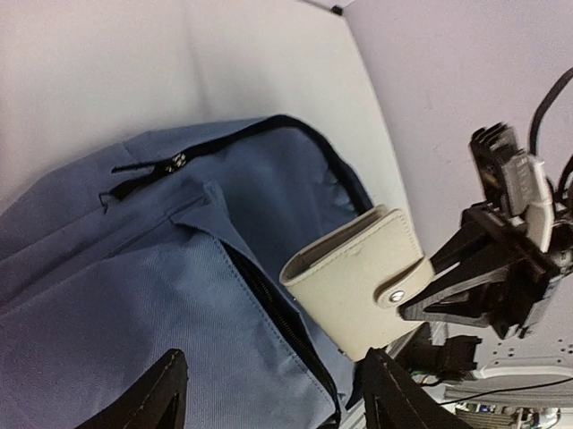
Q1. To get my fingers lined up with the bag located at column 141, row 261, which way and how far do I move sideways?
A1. 74 millimeters to the left

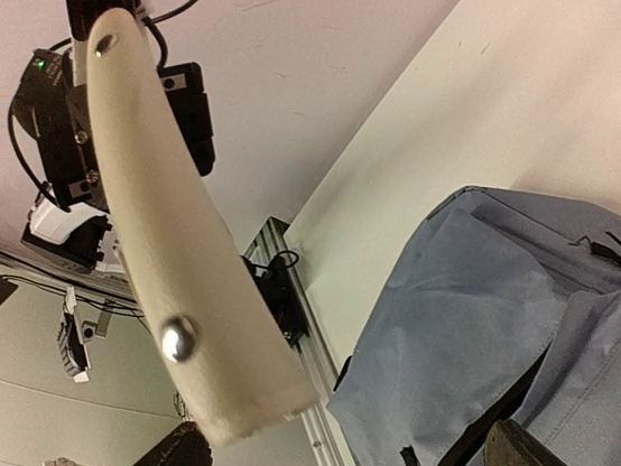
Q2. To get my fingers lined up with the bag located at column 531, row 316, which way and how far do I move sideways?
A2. 120 millimeters to the right

